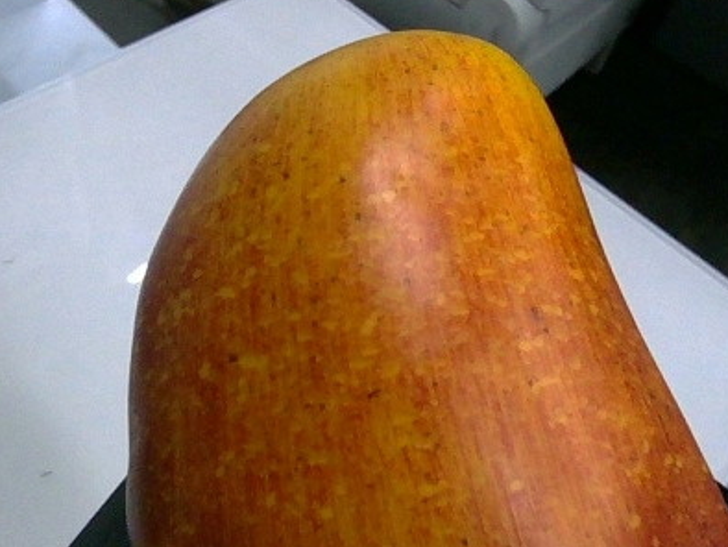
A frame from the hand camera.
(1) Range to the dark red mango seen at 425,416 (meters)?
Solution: 0.060 meters
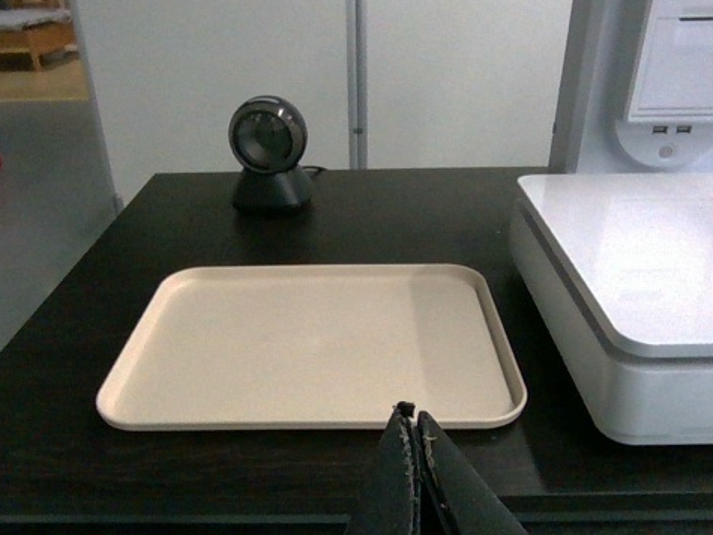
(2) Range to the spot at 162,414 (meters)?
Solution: 0.422 meters
